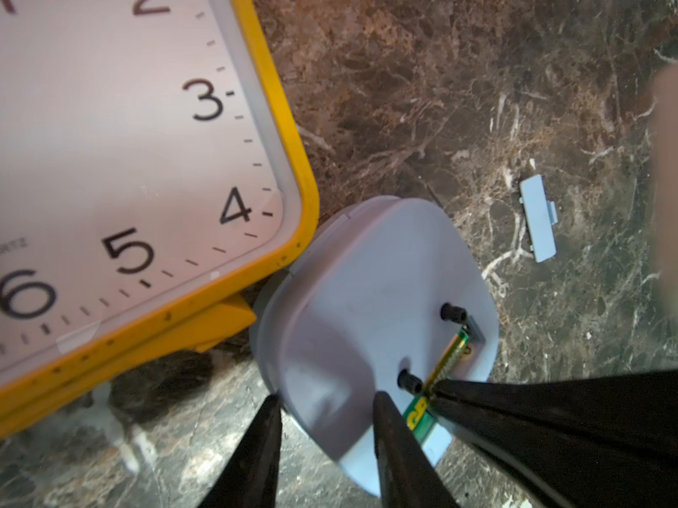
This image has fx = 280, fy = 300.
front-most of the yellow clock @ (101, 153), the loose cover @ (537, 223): The yellow clock.
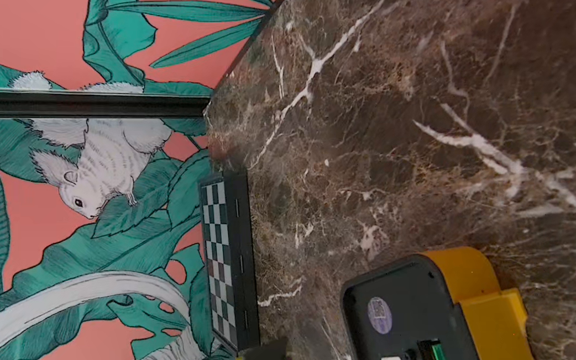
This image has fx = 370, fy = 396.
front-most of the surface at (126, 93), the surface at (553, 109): The surface at (553, 109).
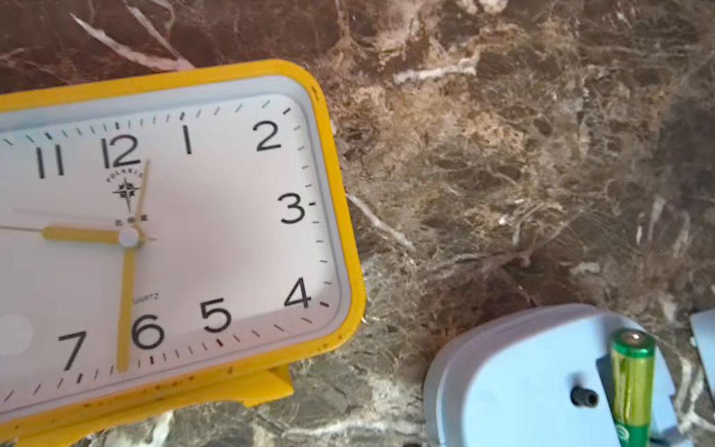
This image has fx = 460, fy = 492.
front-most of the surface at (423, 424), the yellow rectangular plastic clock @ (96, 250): The yellow rectangular plastic clock @ (96, 250).
